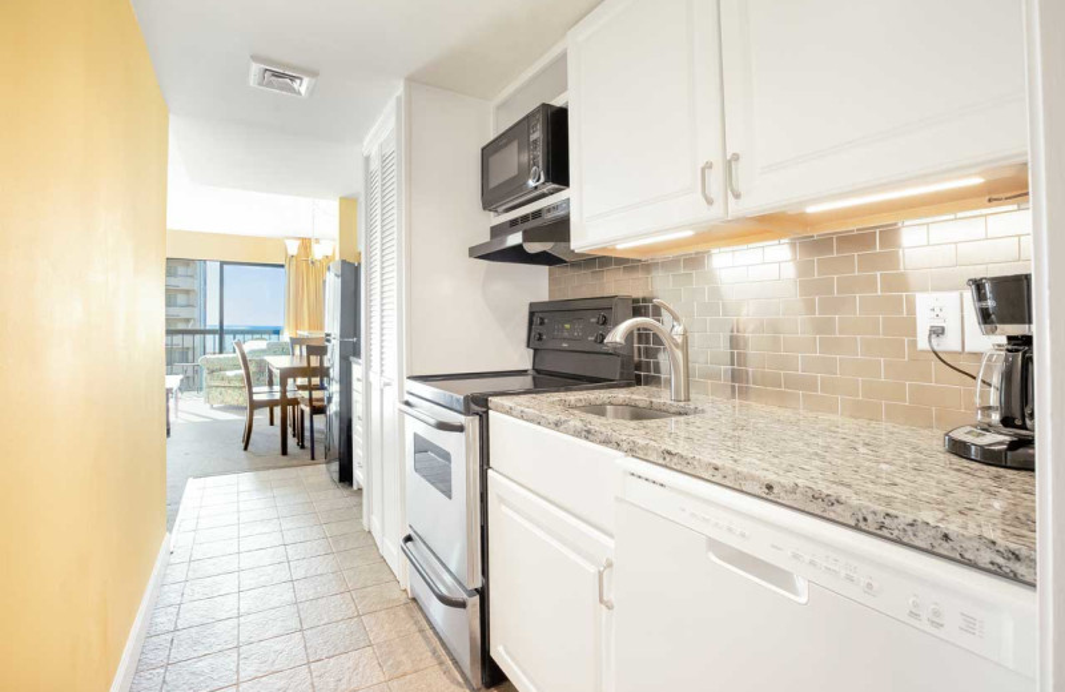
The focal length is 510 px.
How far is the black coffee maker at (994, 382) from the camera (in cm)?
83.6
